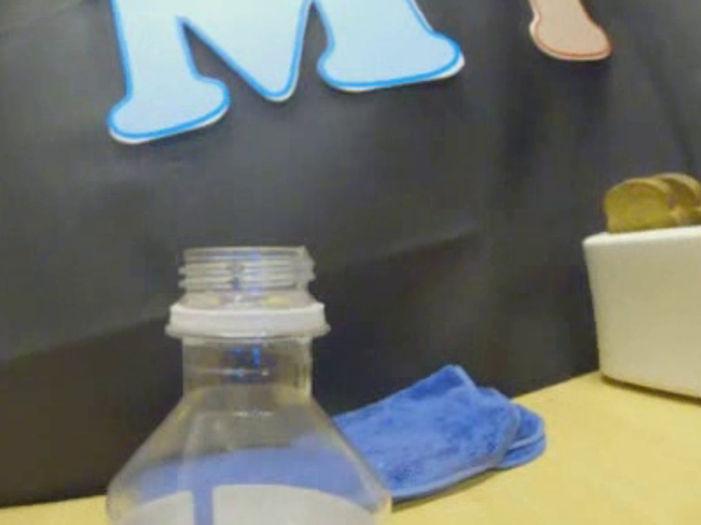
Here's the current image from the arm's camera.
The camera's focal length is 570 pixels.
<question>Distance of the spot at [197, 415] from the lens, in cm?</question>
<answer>Around 10.1cm.</answer>
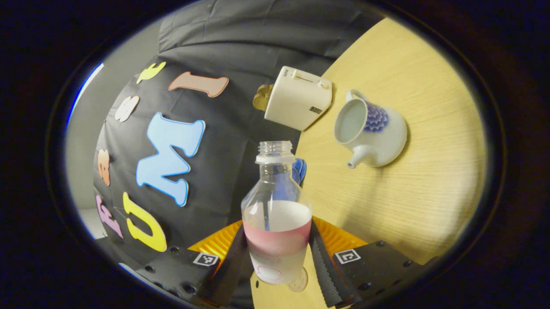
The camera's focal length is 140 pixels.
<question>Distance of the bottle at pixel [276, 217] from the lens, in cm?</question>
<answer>Around 9.3cm.</answer>
